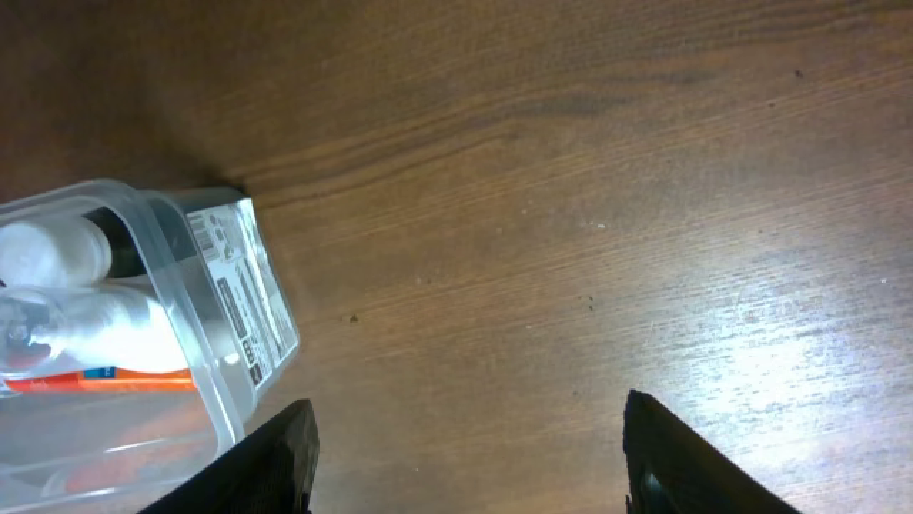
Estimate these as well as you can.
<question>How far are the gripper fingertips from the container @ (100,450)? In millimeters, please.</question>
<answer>363</answer>
